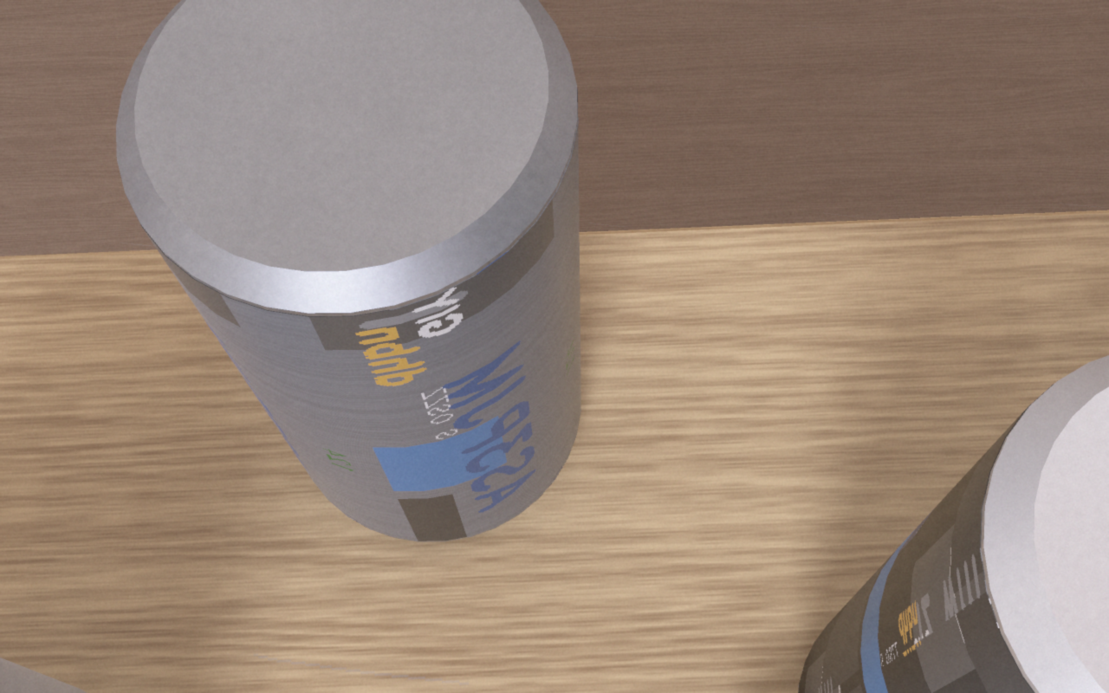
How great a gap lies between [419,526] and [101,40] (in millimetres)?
1030

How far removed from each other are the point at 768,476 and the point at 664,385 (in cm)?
3.2

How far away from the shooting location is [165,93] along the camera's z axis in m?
0.166

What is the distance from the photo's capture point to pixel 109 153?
108.2cm

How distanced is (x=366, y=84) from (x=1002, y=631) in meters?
0.107

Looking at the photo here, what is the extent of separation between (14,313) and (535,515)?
13.8cm

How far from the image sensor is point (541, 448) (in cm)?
23.8

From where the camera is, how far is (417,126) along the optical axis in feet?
0.535

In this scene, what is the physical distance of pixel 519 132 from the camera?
16.2 cm

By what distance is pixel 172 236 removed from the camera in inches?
6.26

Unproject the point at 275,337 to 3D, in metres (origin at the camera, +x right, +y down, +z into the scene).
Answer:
(-0.039, -0.001, 0.166)

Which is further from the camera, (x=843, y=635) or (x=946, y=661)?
(x=843, y=635)

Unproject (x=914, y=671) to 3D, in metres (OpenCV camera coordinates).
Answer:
(0.048, 0.043, 0.158)

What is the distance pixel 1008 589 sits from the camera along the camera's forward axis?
12.6 centimetres

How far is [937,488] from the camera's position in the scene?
10.48 inches

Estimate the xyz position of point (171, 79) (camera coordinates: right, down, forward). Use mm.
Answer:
(-54, -38, 167)

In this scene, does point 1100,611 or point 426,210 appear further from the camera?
point 426,210

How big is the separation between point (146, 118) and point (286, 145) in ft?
0.067

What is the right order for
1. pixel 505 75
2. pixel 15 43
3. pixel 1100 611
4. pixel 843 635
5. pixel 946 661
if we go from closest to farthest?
1. pixel 1100 611
2. pixel 946 661
3. pixel 505 75
4. pixel 843 635
5. pixel 15 43

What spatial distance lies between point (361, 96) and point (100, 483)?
147 millimetres

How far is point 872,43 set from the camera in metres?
1.112

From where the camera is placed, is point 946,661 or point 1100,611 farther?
point 946,661

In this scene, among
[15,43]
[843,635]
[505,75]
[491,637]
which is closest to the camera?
[505,75]
